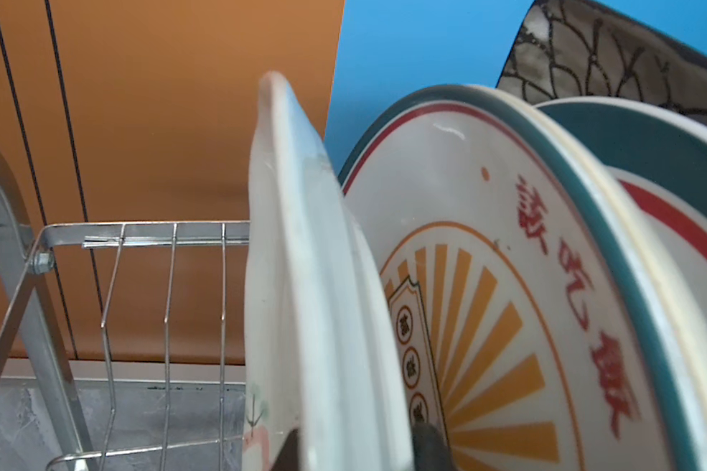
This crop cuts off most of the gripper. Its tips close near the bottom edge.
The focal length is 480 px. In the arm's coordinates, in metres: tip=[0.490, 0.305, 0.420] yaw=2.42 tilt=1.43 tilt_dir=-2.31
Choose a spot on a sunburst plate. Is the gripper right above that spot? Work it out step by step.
Sunburst plate: at (494, 354)
Going straight down, the gripper lands at: (356, 450)
Offset right in the image ≈ 0.033 m
Offset up in the image ≈ 0.024 m
Image right, in the arm's axes = (cos(yaw), sin(yaw)) = (cos(2.42), sin(2.42)) = (-0.751, 0.661)
Image up, in the arm's axes = (-sin(yaw), cos(yaw)) = (-0.661, -0.751)
Move = offset right · image right + offset up · image up = 0.033 · (-0.751, 0.661) + 0.024 · (-0.661, -0.751) = (-0.041, 0.004) m
Goal = tip + move = (0.490, 0.305) + (-0.041, 0.004) = (0.449, 0.309) m
Length of the move = √((-0.041)² + 0.004²) = 0.041 m
Lined up (within 0.02 m)? 0.041 ≥ 0.02, so no
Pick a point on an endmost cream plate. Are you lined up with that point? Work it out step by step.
Endmost cream plate: at (323, 279)
Going straight down, the gripper lands at: (356, 450)
Offset right in the image ≈ -0.011 m
Offset up in the image ≈ 0.013 m
Image right, in the arm's axes = (cos(yaw), sin(yaw)) = (cos(2.42), sin(2.42)) = (-0.751, 0.661)
Image up, in the arm's axes = (-sin(yaw), cos(yaw)) = (-0.661, -0.751)
Move = offset right · image right + offset up · image up = -0.011 · (-0.751, 0.661) + 0.013 · (-0.661, -0.751) = (0.000, -0.017) m
Goal = tip + move = (0.490, 0.305) + (0.000, -0.017) = (0.490, 0.288) m
Length of the move = √(0.000² + (-0.017)²) = 0.017 m
Lined up (within 0.02 m)? 0.017 < 0.02, so yes
